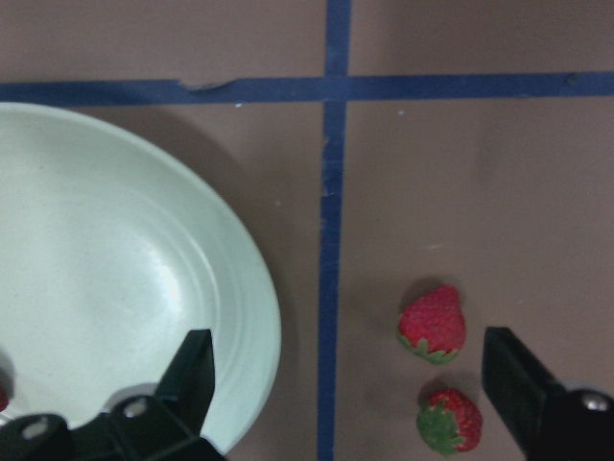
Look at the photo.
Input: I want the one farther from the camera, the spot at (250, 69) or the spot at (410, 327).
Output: The spot at (410, 327).
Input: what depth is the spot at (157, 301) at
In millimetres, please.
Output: About 211 mm.
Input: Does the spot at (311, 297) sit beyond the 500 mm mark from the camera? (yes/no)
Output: No.
